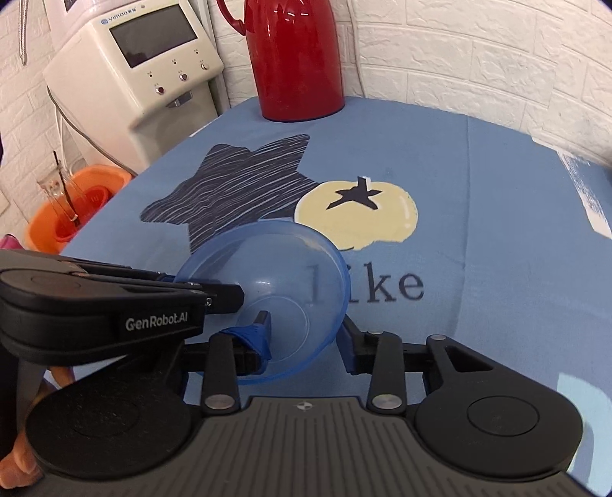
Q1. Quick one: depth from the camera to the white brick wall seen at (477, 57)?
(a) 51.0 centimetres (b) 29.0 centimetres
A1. (b) 29.0 centimetres

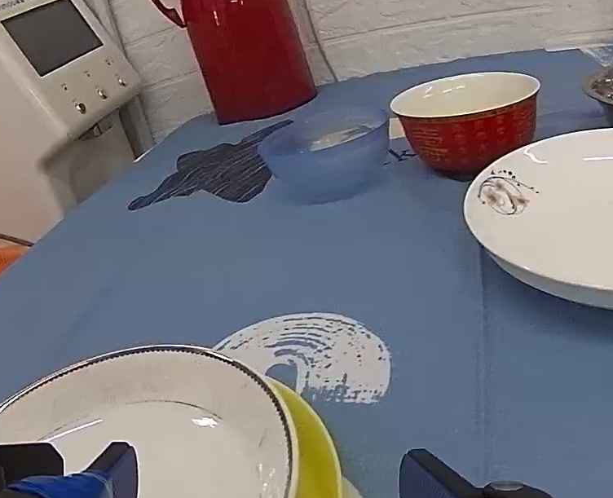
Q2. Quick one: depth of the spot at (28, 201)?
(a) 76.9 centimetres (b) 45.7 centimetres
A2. (a) 76.9 centimetres

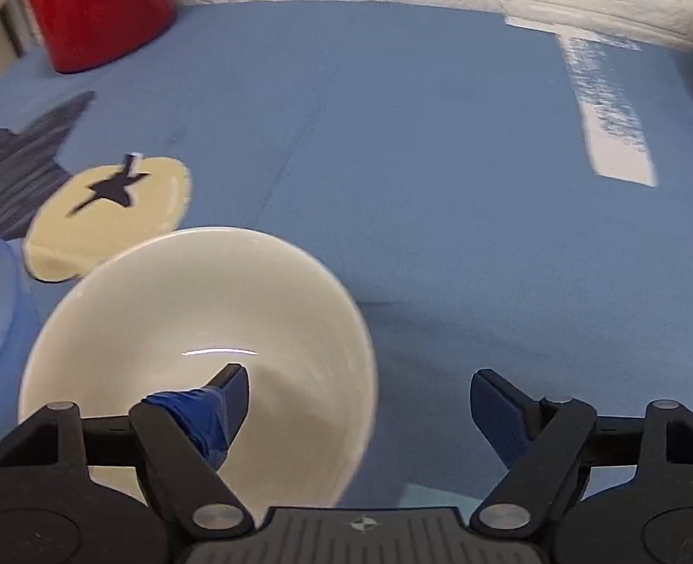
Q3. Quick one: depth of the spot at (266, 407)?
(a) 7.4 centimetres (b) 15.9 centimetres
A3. (b) 15.9 centimetres

